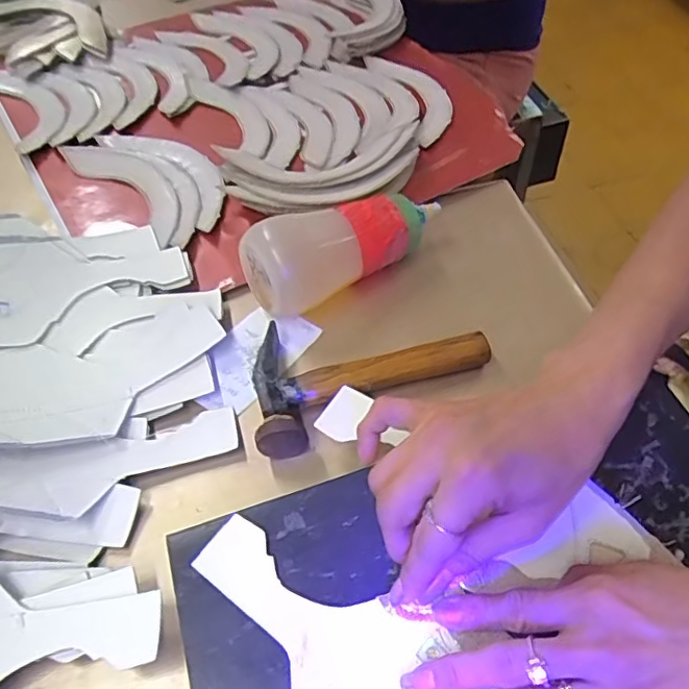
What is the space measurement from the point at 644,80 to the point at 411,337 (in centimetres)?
192.6

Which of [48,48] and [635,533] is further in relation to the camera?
[48,48]

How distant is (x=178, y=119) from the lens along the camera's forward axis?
563 millimetres

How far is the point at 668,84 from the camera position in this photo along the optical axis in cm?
187.6

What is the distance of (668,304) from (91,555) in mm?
336

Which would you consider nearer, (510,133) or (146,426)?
(146,426)

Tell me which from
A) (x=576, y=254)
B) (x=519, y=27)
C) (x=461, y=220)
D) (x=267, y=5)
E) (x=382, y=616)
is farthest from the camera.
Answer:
(x=576, y=254)

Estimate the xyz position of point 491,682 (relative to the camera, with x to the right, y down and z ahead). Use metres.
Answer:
(0.061, 0.140, 0.230)

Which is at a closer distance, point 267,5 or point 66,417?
point 66,417

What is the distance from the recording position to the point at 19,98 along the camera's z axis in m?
0.602

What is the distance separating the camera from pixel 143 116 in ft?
1.880

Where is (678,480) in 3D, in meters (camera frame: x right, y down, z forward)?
(0.187, 0.076, 0.311)

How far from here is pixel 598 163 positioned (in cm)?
170.1

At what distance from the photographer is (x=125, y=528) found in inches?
12.96

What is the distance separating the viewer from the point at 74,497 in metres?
0.330

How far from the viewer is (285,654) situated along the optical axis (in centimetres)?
26.7

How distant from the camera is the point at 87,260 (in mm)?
442

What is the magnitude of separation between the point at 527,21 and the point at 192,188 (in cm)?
59.5

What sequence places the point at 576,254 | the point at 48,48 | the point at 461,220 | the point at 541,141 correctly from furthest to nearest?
the point at 576,254, the point at 541,141, the point at 48,48, the point at 461,220

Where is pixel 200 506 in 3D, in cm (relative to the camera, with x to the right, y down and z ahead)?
(-8.3, 9.5, 34.4)

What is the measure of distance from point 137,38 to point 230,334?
41.9cm

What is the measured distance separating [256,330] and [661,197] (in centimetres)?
164.3
